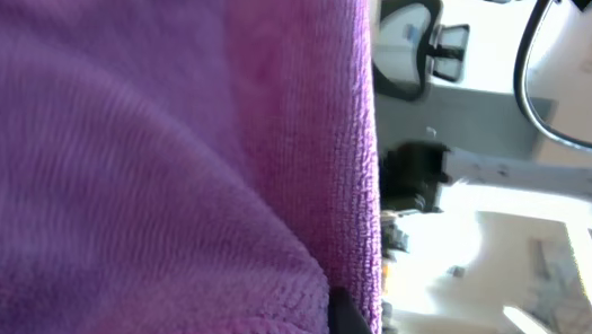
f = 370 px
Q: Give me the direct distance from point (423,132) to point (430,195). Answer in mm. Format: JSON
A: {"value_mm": 2499}
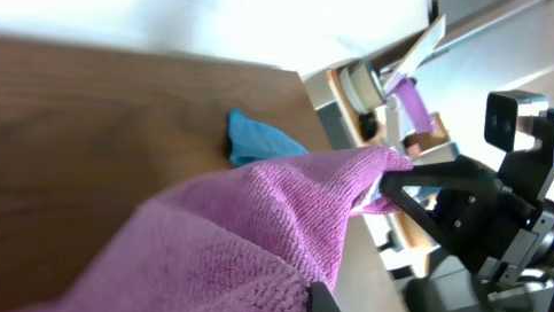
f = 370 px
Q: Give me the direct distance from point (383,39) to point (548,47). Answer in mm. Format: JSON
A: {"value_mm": 2067}
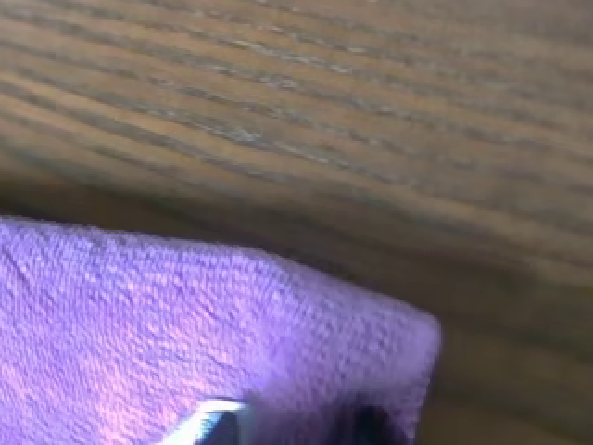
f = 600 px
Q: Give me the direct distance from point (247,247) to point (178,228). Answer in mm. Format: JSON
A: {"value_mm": 16}
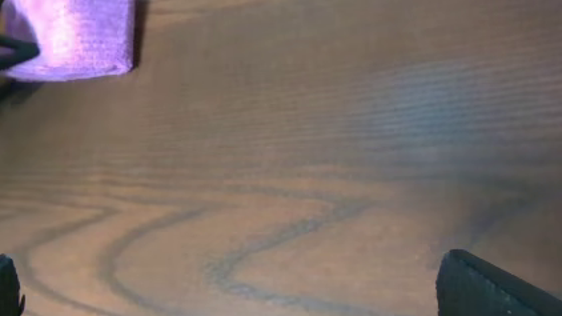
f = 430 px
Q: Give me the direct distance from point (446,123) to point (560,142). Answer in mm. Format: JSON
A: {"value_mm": 55}
